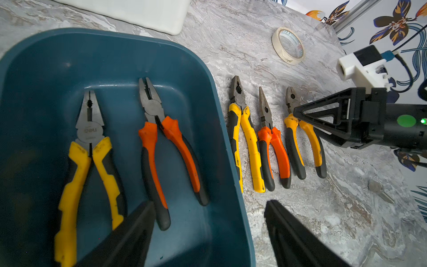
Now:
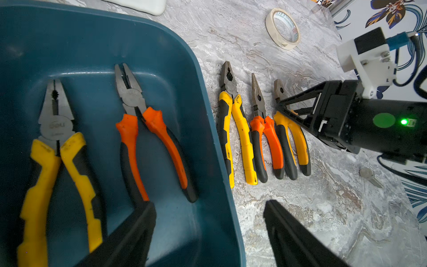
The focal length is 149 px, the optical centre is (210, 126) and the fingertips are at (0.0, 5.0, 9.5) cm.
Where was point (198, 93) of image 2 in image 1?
[211, 104]
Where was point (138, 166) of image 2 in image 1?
[156, 169]
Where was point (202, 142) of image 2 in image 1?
[214, 149]
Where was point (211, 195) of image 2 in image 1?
[222, 198]
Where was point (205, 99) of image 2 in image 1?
[218, 109]
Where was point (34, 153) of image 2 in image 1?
[72, 153]
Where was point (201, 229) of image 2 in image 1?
[212, 232]
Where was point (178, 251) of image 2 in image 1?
[189, 253]
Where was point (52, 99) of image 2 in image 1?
[87, 107]
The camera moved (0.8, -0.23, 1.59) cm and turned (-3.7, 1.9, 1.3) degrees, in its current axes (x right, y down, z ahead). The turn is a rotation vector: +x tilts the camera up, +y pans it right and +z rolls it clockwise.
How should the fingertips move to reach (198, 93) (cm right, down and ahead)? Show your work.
In image 1: (211, 104)
Lens distortion: small
Without the rotation = (211, 104) rotated by (3.7, -1.9, -1.3) degrees = (205, 94)
Disparity in x = 205 − 198 = 7 px, too small to triangulate
Depth by eye ≈ 14.5 cm
Right of the camera ≈ -1.2 cm
Down from the camera ≈ -3.0 cm
From the fingertips = (right, down, depth) − fingertips = (-1.2, -3.0, 14.5) − (0.0, 5.0, 9.5) = (-1.2, -8.0, 5.0) cm
Between the fingers? no
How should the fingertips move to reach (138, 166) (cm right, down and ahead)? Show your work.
In image 1: (156, 169)
Lens distortion: small
Without the rotation = (156, 169) rotated by (3.7, -1.9, -1.3) degrees = (152, 160)
Disparity in x = 152 − 138 = 14 px
Pixels from centre = 152 − 210 = -58 px
Depth = (focal length × move right − pixels from centre × move ahead) ÷ disparity = (149 × 0.8 − (-58) × 1.59) ÷ 14 = (119.2 − (-92.22)) ÷ 14 = 211.42 ÷ 14 = 15.1 cm
Right of the camera ≈ -7.3 cm
Down from the camera ≈ 3.8 cm
From the fingertips = (right, down, depth) − fingertips = (-7.3, 3.8, 15.1) − (0.0, 5.0, 9.5) = (-7.3, -1.2, 5.6) cm
Between the fingers? no
